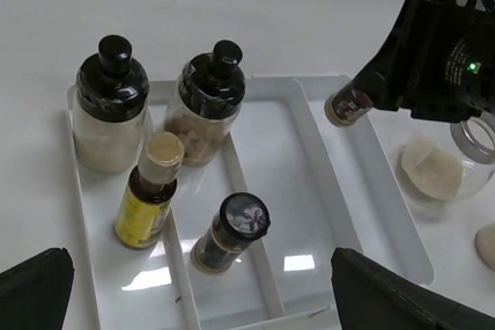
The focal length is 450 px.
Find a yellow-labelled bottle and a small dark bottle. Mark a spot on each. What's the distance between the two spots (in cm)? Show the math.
Yellow-labelled bottle: at (152, 183), depth ≈ 31.6 cm
Small dark bottle: at (242, 221), depth ≈ 34.6 cm
Difference in the image plane ≈ 7.0 cm
Depth difference = 34.6 − 31.6 = 3.0 cm
Straight-line distance = √(difference in the image plane² + depth difference²) = √(7.0² + 3.0²) = 7.6 cm
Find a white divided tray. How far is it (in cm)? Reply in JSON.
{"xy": [160, 305], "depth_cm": 40.8}
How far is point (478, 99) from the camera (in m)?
0.30
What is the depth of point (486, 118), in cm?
49.3
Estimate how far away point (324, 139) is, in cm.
54.8
